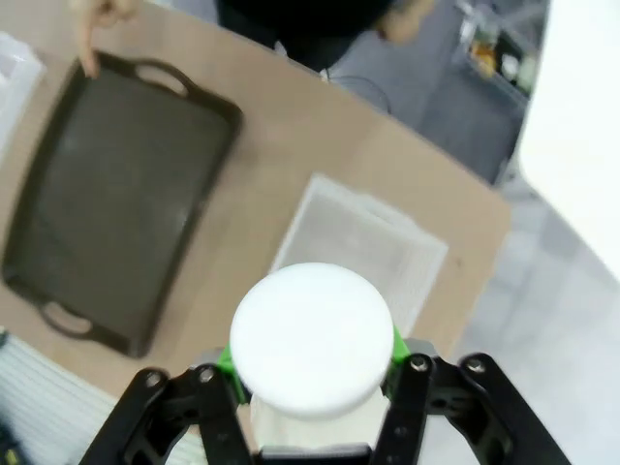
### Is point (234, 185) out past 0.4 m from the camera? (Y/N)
Y

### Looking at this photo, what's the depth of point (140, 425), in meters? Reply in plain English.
It's 0.08 m away.

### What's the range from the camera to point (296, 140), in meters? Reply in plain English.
Estimated at 0.49 m.

